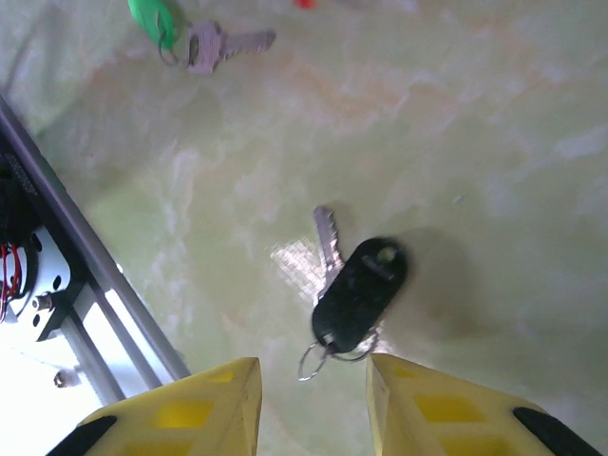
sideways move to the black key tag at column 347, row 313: Right 0.5 inches
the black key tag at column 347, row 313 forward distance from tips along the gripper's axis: 1.7 inches
